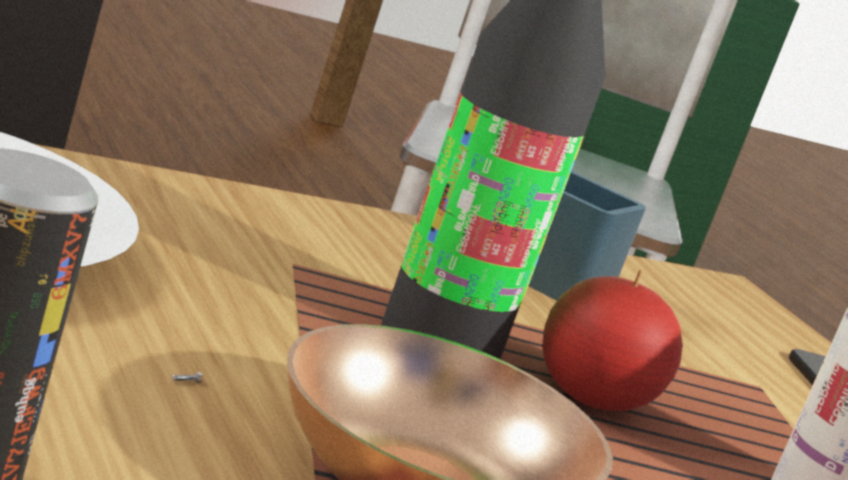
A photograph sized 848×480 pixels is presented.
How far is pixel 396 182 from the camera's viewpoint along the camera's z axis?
372.2cm

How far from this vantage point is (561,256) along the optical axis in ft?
3.41

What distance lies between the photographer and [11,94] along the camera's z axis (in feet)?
8.74

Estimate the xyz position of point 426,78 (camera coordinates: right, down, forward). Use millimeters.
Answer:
(9, -562, 5106)

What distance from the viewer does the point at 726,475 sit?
842 mm

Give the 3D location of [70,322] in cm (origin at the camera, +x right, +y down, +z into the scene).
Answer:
(-18.1, 4.2, 75.2)

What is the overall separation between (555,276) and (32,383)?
550 millimetres

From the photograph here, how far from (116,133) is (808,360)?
2490 millimetres

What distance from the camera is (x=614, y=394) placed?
0.84 metres

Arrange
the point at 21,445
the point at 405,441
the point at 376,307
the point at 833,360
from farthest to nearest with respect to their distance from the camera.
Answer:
1. the point at 376,307
2. the point at 833,360
3. the point at 405,441
4. the point at 21,445

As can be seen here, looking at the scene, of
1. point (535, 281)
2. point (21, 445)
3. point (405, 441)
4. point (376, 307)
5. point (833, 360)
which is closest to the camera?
point (21, 445)

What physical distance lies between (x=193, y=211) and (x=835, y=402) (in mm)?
429

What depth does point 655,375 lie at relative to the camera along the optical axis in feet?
2.76

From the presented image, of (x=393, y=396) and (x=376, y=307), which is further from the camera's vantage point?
(x=376, y=307)

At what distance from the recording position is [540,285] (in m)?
1.05

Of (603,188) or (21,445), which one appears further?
(603,188)

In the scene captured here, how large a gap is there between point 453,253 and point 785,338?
0.41 m

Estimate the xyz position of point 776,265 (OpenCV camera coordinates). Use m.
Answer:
(1.010, 0.073, 4.206)

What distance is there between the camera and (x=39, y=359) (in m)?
0.55

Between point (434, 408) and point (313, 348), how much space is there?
0.259ft

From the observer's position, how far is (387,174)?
3766mm

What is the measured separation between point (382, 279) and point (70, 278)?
0.44 metres
